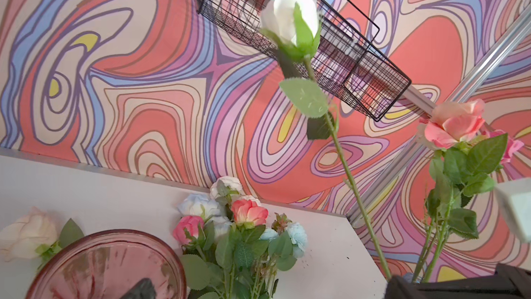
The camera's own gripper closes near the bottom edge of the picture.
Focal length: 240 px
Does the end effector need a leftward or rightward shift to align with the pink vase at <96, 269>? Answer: The answer is left.
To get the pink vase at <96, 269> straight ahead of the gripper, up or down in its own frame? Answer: It's down in the gripper's frame.
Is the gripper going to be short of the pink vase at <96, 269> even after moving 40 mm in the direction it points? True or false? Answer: true
